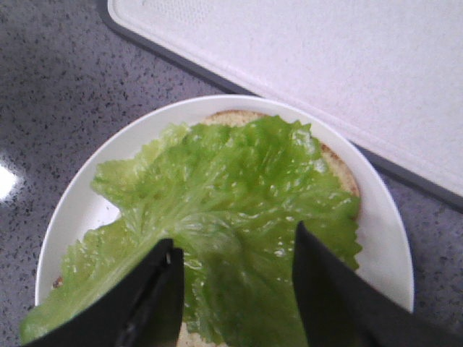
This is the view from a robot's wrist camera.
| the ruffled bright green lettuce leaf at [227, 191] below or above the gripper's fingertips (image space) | above |
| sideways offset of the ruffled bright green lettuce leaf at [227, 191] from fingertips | 0.004 m to the left |
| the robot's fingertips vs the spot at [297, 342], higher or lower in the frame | higher |
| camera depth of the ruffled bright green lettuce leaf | 0.168 m |
